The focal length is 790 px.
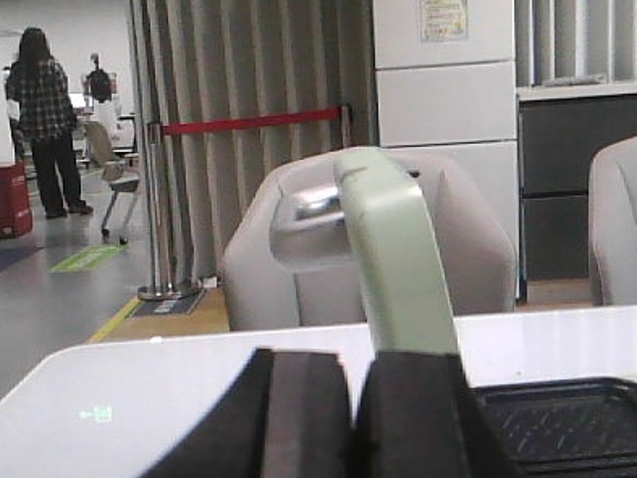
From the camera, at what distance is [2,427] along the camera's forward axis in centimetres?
74.3

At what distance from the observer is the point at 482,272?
4.283 feet

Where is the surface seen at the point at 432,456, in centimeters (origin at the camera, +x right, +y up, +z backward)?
(1.3, -2.4, -8.8)

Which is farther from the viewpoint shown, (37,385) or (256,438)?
(37,385)

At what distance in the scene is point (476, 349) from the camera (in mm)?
827

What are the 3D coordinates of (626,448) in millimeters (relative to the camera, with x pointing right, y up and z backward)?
(188, -128, -479)

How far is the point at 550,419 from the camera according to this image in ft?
1.736

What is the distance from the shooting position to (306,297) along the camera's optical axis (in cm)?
139.3

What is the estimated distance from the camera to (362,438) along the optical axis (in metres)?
0.095

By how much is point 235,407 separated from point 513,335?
0.799 m

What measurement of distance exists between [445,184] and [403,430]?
131.0 centimetres

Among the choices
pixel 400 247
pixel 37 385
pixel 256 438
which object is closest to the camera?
pixel 256 438

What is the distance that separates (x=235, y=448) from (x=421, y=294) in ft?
0.735

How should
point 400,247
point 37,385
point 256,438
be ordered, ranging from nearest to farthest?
point 256,438, point 400,247, point 37,385

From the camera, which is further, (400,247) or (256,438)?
(400,247)

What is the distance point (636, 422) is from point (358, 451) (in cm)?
47.3

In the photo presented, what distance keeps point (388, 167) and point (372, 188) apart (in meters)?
0.053

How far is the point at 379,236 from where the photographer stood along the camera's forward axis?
31.0cm

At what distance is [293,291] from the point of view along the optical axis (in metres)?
1.384

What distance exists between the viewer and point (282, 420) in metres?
0.097

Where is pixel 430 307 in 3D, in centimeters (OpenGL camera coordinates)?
(4.4, -2.7, -30.9)

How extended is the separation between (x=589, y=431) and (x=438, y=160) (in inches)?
37.49
